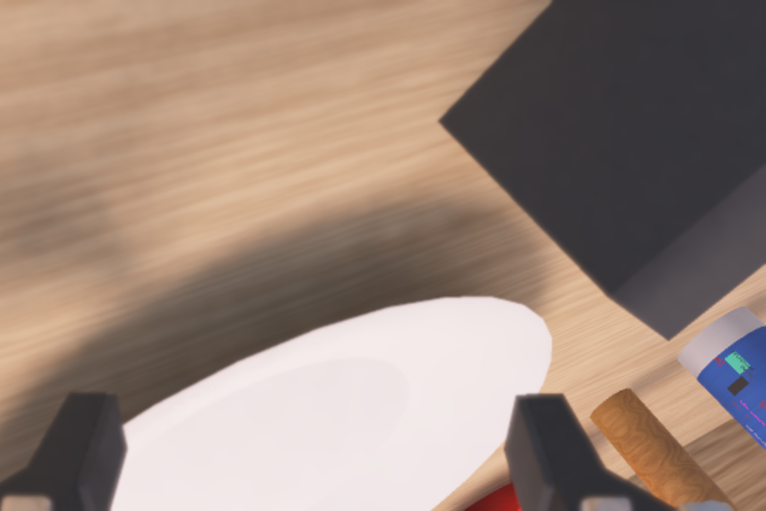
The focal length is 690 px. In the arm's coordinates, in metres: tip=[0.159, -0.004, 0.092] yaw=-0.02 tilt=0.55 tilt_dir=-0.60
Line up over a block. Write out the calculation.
Block: pixel (634, 145)
Spot straight below the gripper: (227, 264)
Gap right in the image ≈ 0.066 m
Gap up in the image ≈ 0.034 m
Image right, in the arm's axes = (cos(yaw), sin(yaw)) = (cos(-0.02), sin(-0.02)) = (1.000, -0.020)
Image up, in the arm's axes = (-sin(yaw), cos(yaw)) = (0.020, 1.000)
Move = gap right × image right + gap up × image up = 0.066 × (1.000, -0.020) + 0.034 × (0.020, 1.000) = (0.067, 0.033) m
New position = tip + move = (0.159, -0.004) + (0.067, 0.033) = (0.226, 0.029) m
Length of the move = √(0.067² + 0.033²) = 0.075 m
Lined up before moving (within 0.02 m)? 0.075 ≥ 0.02, so no
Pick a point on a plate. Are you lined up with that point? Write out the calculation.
Plate: pixel (343, 415)
Spot straight below the gripper: (227, 264)
Gap right in the image ≈ 0.030 m
Gap up in the image ≈ -0.092 m
Image right, in the arm's axes = (cos(yaw), sin(yaw)) = (cos(-0.02), sin(-0.02)) = (1.000, -0.020)
Image up, in the arm's axes = (-sin(yaw), cos(yaw)) = (0.020, 1.000)
Move = gap right × image right + gap up × image up = 0.030 × (1.000, -0.020) + (-0.092) × (0.020, 1.000) = (0.028, -0.093) m
New position = tip + move = (0.159, -0.004) + (0.028, -0.093) = (0.187, -0.097) m
Length of the move = √(0.028² + (-0.093)²) = 0.097 m
Lined up (within 0.02 m)? 0.097 ≥ 0.02, so no
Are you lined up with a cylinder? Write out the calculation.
Cylinder: pixel (654, 452)
Spot straight below the gripper: (227, 264)
Gap right in the image ≈ 0.211 m
Gap up in the image ≈ -0.245 m
Image right, in the arm's axes = (cos(yaw), sin(yaw)) = (cos(-0.02), sin(-0.02)) = (1.000, -0.020)
Image up, in the arm's axes = (-sin(yaw), cos(yaw)) = (0.020, 1.000)
Move = gap right × image right + gap up × image up = 0.211 × (1.000, -0.020) + (-0.245) × (0.020, 1.000) = (0.206, -0.249) m
New position = tip + move = (0.159, -0.004) + (0.206, -0.249) = (0.365, -0.253) m
Length of the move = √(0.206² + (-0.249)²) = 0.323 m
Lined up (within 0.02 m)? 0.323 ≥ 0.02, so no
